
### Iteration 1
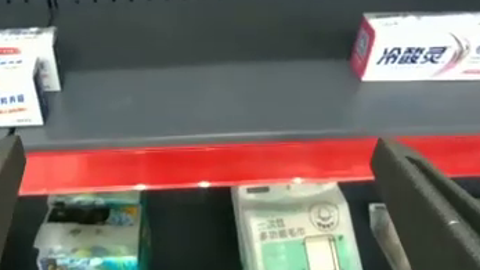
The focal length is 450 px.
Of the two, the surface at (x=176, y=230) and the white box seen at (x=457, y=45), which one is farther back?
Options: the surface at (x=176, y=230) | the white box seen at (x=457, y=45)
the surface at (x=176, y=230)
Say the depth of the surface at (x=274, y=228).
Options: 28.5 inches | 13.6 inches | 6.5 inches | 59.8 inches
28.5 inches
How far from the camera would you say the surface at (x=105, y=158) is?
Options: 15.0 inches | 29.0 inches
15.0 inches

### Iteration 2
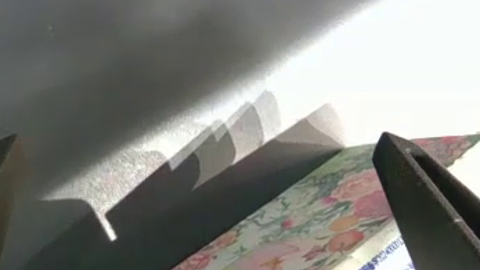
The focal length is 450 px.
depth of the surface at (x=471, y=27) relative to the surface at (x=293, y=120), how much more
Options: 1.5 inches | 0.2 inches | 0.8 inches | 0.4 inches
1.5 inches
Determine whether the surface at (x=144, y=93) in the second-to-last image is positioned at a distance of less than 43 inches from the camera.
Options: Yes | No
Yes
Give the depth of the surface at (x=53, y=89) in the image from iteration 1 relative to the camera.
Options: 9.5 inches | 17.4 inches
17.4 inches
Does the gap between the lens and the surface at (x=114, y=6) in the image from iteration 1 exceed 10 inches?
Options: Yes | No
Yes
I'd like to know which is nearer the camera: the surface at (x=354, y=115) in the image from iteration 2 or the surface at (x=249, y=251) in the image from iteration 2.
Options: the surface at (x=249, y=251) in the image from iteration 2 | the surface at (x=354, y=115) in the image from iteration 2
the surface at (x=249, y=251) in the image from iteration 2
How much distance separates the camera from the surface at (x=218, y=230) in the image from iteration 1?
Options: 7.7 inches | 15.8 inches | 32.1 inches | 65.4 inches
32.1 inches
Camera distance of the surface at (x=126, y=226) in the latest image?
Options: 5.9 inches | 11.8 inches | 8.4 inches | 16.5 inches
5.9 inches
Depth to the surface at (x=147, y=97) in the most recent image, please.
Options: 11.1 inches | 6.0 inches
6.0 inches
